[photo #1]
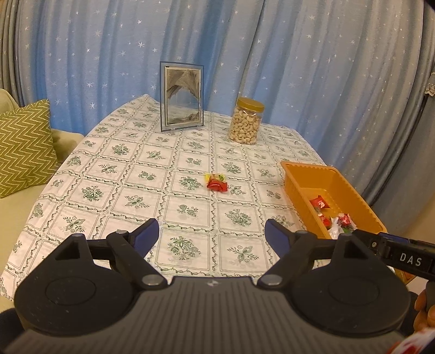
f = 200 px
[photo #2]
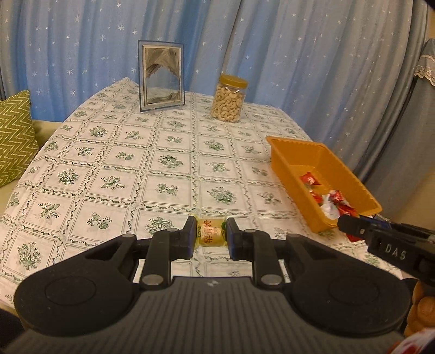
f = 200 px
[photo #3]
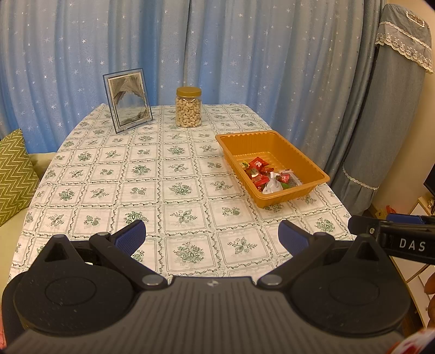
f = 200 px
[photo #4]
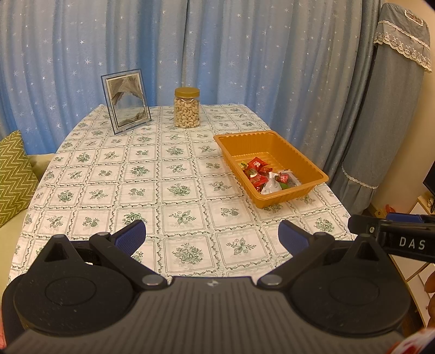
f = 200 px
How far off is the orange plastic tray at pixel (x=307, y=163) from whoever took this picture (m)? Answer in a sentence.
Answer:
Along the camera's viewing axis, the orange plastic tray at pixel (x=307, y=163) is 0.494 meters out.
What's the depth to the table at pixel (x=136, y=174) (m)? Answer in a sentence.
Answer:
The range from the camera to the table at pixel (x=136, y=174) is 0.511 meters.
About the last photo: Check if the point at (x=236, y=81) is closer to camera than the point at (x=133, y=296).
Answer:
nope
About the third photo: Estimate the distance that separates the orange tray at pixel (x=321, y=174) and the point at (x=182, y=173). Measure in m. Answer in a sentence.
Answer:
Measured in 3D, the distance from the orange tray at pixel (x=321, y=174) to the point at (x=182, y=173) is 0.357 meters.
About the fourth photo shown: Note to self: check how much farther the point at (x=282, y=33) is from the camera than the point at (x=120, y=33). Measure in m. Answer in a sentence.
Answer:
The distance from the camera to the point at (x=282, y=33) minus the distance to the point at (x=120, y=33) comes out to 0.169 meters.
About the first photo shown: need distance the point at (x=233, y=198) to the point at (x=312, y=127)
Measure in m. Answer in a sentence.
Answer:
Taking depth into account, the point at (x=233, y=198) and the point at (x=312, y=127) are 0.850 meters apart.
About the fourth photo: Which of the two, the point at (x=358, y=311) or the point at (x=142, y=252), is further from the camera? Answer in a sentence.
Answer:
When the point at (x=358, y=311) and the point at (x=142, y=252) are compared by camera distance, the farther is the point at (x=142, y=252).
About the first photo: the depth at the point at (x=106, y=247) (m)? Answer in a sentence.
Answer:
The point at (x=106, y=247) sits 0.083 meters from the camera.
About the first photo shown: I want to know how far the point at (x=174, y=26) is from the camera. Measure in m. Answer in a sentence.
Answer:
From where the picture was taken, the point at (x=174, y=26) is about 0.710 meters away.
